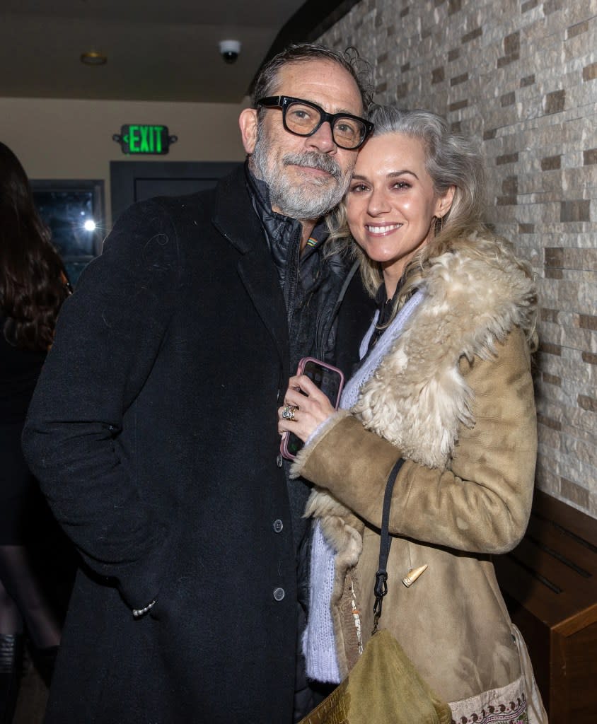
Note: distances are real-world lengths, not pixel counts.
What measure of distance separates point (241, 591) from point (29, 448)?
0.50 metres

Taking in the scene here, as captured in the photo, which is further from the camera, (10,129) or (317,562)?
(10,129)

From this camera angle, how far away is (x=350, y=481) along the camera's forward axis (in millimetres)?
1411

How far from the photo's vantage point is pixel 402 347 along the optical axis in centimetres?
142

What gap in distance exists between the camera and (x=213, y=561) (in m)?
1.39

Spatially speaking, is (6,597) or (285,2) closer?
(6,597)

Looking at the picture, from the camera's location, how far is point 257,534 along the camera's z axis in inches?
55.9

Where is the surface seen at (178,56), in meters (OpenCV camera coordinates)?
(-0.82, -2.09, 4.81)

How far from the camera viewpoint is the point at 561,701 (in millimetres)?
1562

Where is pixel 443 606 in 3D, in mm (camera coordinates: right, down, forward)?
(295, 497, 1427)

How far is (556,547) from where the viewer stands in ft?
5.92

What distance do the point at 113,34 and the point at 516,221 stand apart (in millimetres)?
3175

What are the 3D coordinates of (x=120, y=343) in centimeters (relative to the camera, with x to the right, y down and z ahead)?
(-32, -3, 128)

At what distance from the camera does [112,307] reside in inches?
50.2

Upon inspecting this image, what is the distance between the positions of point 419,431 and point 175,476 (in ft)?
1.59

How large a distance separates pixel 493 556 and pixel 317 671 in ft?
1.91

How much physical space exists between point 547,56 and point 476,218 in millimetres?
557

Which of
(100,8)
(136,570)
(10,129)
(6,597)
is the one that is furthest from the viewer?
(10,129)

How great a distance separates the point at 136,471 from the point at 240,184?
0.66m

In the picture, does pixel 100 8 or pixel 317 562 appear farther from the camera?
pixel 100 8

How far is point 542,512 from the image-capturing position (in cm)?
199

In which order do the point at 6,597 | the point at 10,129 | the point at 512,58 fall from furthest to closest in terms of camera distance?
the point at 10,129 > the point at 6,597 > the point at 512,58

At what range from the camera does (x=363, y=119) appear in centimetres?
163
